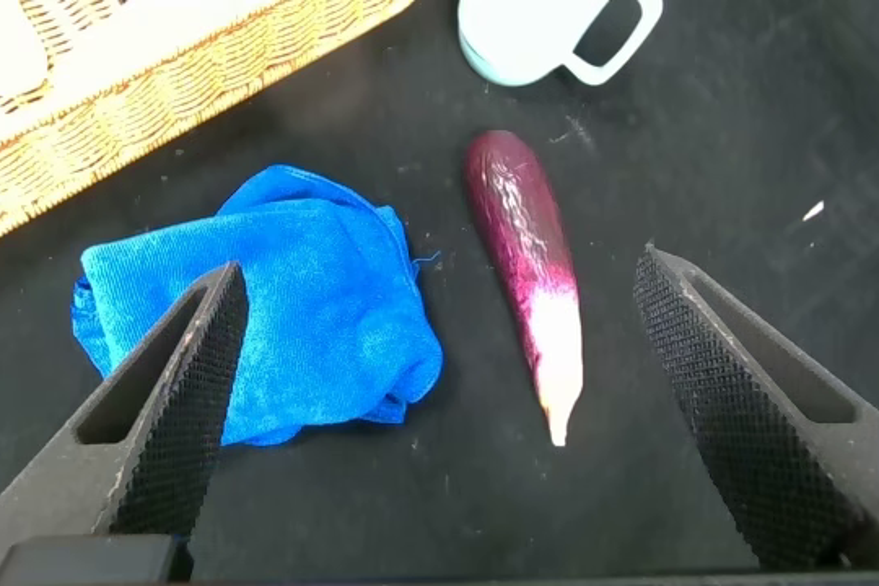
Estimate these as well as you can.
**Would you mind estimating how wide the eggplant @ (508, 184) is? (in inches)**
1.4 in

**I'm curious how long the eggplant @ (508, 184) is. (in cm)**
15.0 cm

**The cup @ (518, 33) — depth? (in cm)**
30.1 cm

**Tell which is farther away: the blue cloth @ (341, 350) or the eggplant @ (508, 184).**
the eggplant

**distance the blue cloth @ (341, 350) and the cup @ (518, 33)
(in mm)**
209 mm

